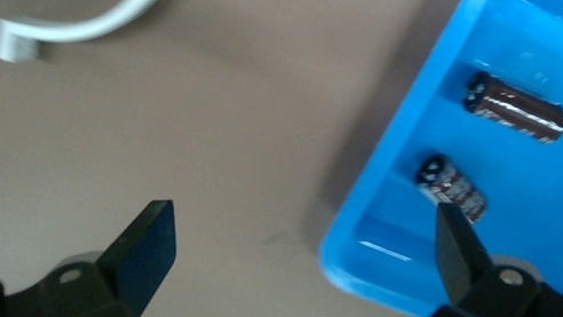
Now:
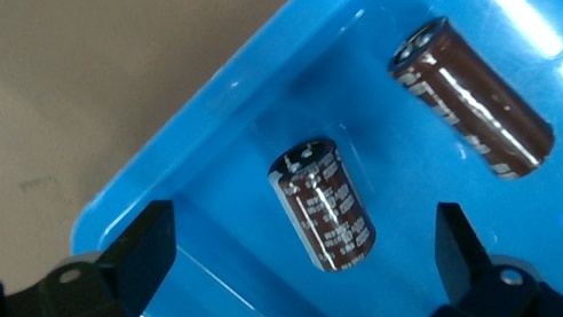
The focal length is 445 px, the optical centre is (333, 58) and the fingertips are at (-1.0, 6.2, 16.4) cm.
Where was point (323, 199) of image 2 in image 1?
[455, 189]
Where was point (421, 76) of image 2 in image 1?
[486, 109]
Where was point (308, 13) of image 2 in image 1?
[417, 100]
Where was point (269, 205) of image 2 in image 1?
[418, 202]
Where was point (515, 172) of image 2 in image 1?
[552, 139]
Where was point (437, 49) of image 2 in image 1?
[490, 92]
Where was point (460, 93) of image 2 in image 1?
[510, 109]
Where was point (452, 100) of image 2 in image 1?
[507, 115]
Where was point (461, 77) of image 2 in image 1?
[508, 102]
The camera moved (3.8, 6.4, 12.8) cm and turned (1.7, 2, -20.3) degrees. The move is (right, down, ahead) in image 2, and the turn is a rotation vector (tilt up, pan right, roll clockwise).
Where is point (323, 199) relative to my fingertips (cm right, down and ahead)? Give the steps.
Same point in image 1: (455, 189)
Lens distortion: small
Corrected for the turn = (455, 189) rotated by (-1.7, -2, 20.3) degrees = (385, 234)
Parallax in x = 385 − 323 = 62 px
Pixels from centre = 385 − 333 = 52 px
Depth = (focal length × move right − pixels from centre × move ahead) ÷ parallax = (445 × 3.8 − 52 × 12.8) ÷ 62 = (1691 − 665.6) ÷ 62 = 1025.4 ÷ 62 = 16.5 cm
Right of the camera = (x − centre x) × depth ÷ focal length = (323 − 333) × 16.5 ÷ 445 = -0.4 cm
Down from the camera = (y − centre y) × depth ÷ focal length = (199 − 58) × 16.5 ÷ 445 = 5.2 cm
From the fingertips = (right, down, depth) − fingertips = (-0.4, 5.2, 16.5) − (-1.0, 6.2, 16.4) = (0.6, -1.0, 0.1) cm
Would the fingertips close on that exact spot? yes
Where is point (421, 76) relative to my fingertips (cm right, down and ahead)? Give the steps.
Same point in image 1: (486, 109)
Lens distortion: small
Corrected for the turn = (486, 109) rotated by (-1.7, -2, 20.3) degrees = (441, 169)
Parallax in y = 169 − 76 = 93 px
Pixels from centre = 169 − 58 = 111 px
Depth = (focal length × move down − pixels from centre × move ahead) ÷ parallax = (445 × 6.4 − 111 × 12.8) ÷ 93 = (2848 − 1420.8) ÷ 93 = 1427.2 ÷ 93 = 15.3 cm
Right of the camera = (x − centre x) × depth ÷ focal length = (421 − 333) × 15.3 ÷ 445 = 3.0 cm
Down from the camera = (y − centre y) × depth ÷ focal length = (76 − 58) × 15.3 ÷ 445 = 0.6 cm
From the fingertips = (right, down, depth) − fingertips = (3.0, 0.6, 15.3) − (-1.0, 6.2, 16.4) = (4.0, -5.6, -1.1) cm
Would the fingertips close on that exact spot? no
